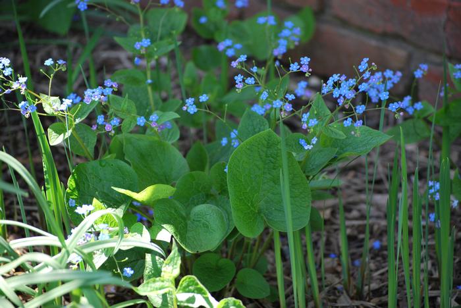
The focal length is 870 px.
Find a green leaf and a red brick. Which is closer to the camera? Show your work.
Green leaf: pixel (264, 186), depth ≈ 97.2 cm
Red brick: pixel (350, 52), depth ≈ 144.0 cm
Comparison: 97.2 < 144.0
Closer: green leaf
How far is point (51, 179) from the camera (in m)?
0.947
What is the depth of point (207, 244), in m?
0.948
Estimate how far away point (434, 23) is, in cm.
131.2
